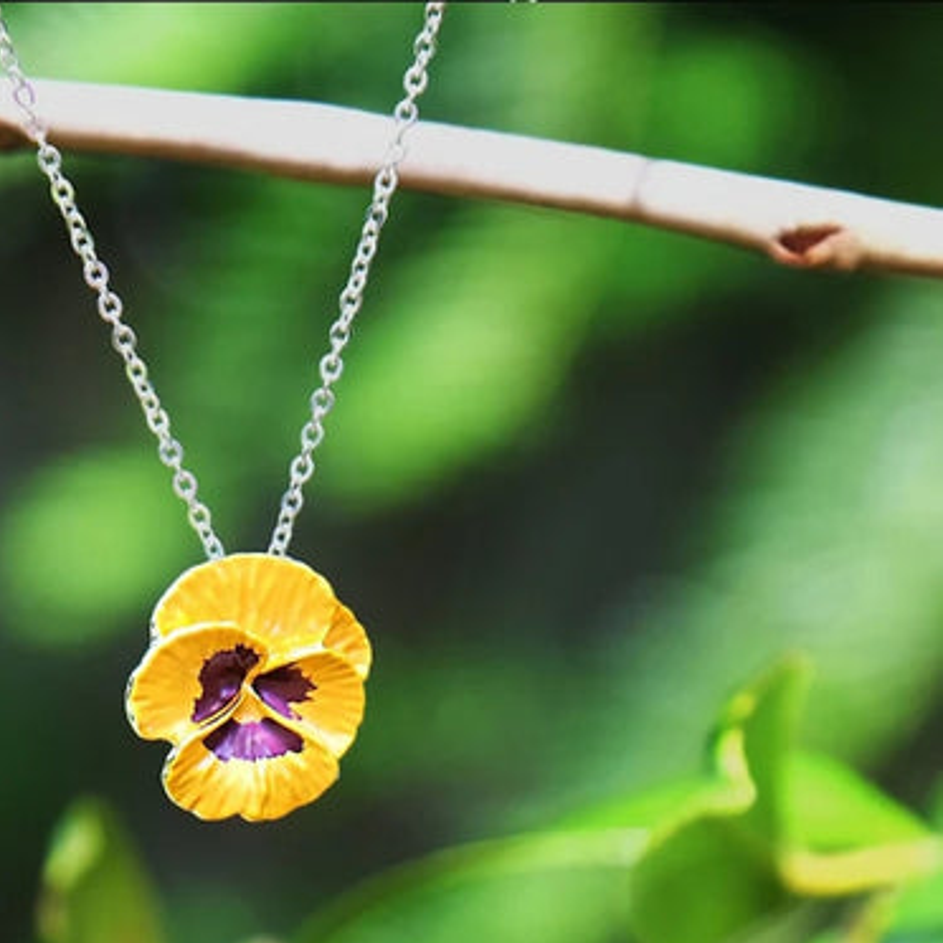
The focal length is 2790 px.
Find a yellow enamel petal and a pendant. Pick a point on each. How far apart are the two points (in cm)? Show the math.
Yellow enamel petal: at (252, 599), depth: about 18.7 cm
Pendant: at (249, 685), depth: about 19.0 cm
Offset in the image plane: about 0.6 cm
Depth offset = 19.0 - 18.7 = 0.3 cm
Straight-line distance = sqrt(offset in the image plane^2 + depth offset^2) = sqrt(0.6^2 + 0.3^2) = 0.7 cm
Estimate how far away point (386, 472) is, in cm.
27.4
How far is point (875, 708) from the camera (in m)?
0.266
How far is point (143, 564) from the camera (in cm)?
27.8
